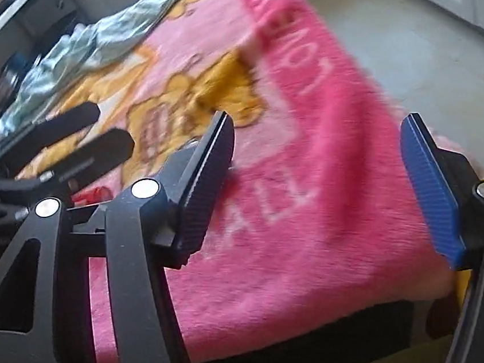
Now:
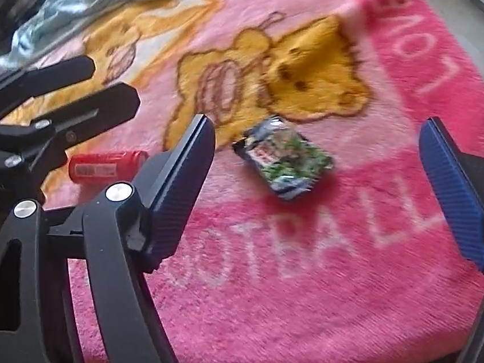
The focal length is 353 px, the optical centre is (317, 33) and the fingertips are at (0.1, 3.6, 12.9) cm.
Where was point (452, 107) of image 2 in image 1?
[325, 100]
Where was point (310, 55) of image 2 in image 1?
[218, 84]
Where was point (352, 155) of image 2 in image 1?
[249, 156]
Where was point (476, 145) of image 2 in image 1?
[341, 127]
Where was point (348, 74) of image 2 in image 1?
[247, 92]
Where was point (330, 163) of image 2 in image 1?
[233, 166]
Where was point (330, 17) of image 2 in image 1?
[233, 49]
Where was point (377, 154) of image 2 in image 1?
[267, 151]
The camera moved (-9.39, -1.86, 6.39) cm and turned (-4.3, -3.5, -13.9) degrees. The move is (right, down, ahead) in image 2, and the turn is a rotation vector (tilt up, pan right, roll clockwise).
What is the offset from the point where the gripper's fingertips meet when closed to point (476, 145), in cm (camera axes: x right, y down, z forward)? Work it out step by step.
Same point in image 1: (341, 127)
Lens distortion: too large to triangulate
Depth ≈ 22.7 cm
Right of the camera ≈ 11.5 cm
Down from the camera ≈ 8.1 cm
Offset = (right, down, depth) - fingertips = (11.5, 8.1, 22.7) - (0.1, 3.6, 12.9) = (11.4, 4.5, 9.8) cm
Between the fingers? no
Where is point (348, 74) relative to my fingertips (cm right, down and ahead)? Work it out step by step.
Same point in image 1: (247, 92)
Lens distortion: small
Without the rotation = (247, 92) rotated by (4.3, 3.5, 13.9) degrees = (261, 49)
Parallax in x = 261 - 348 = -87 px
Pixels from centre = 261 - 317 = -56 px
Depth = (focal length * move right - pixels from centre * move ahead) / parallax = (353 * (-9.39) - (-56) * 6.39) / (-87) = (-3314.67 - (-357.84)) / (-87) = -2956.83 / (-87) = 34.0 cm
Right of the camera = (x - centre x) * depth / focal length = (348 - 317) * 34.0 / 353 = 3.0 cm
Down from the camera = (y - centre y) * depth / focal length = (74 - 33) * 34.0 / 353 = 3.9 cm
Offset = (right, down, depth) - fingertips = (3.0, 3.9, 34.0) - (0.1, 3.6, 12.9) = (2.9, 0.3, 21.1) cm
Between the fingers? no
